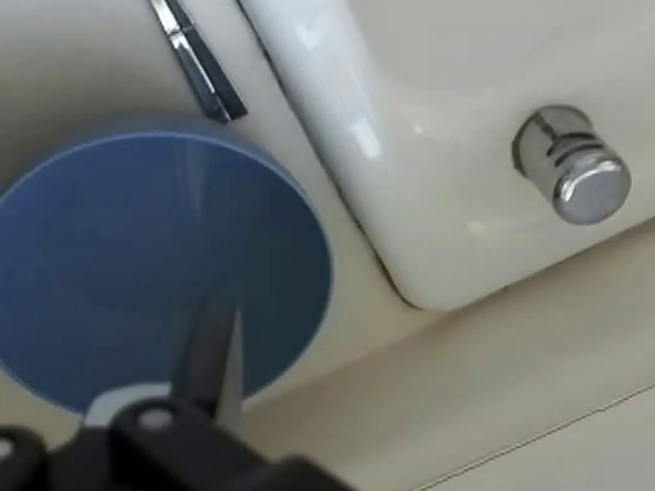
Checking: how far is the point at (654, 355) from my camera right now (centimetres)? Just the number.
49.4
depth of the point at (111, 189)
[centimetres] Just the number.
44.0
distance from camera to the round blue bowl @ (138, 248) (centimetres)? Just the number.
47.1
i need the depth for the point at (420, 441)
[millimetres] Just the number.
523
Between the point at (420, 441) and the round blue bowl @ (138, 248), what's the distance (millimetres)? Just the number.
196
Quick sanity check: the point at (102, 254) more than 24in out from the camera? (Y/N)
N
